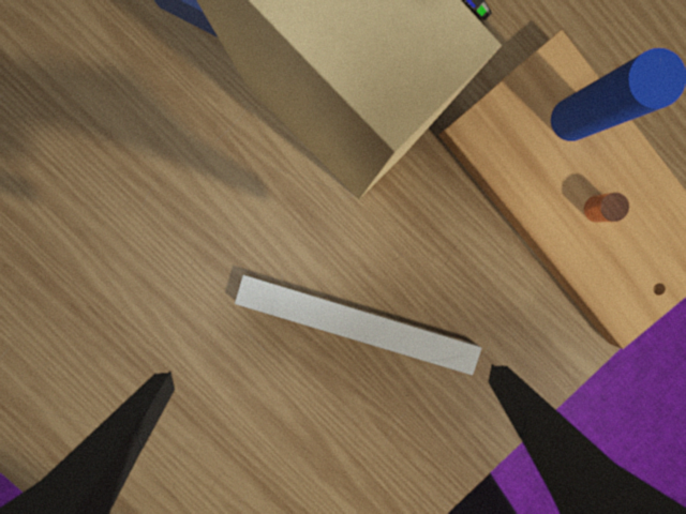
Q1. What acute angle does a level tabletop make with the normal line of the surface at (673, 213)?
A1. approx. 90 deg

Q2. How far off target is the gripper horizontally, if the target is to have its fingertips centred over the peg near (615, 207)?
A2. approx. 14.2 centimetres

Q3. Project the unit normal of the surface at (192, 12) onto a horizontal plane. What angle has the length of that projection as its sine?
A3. approx. 89 deg

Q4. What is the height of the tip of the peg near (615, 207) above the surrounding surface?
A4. approx. 1.1 centimetres

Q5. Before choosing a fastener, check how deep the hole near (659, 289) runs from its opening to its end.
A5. approx. 0.6 centimetres

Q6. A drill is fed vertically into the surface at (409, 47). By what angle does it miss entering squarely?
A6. approx. 0 deg

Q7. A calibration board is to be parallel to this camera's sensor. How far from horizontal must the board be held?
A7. approx. 4 deg

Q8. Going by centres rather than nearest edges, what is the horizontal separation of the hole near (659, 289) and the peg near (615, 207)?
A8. approx. 5.2 centimetres

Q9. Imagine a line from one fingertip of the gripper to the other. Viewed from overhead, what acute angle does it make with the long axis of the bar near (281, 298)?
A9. approx. 18 deg

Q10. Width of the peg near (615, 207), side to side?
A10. approx. 1.4 centimetres

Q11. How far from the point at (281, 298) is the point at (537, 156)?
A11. approx. 14.4 centimetres

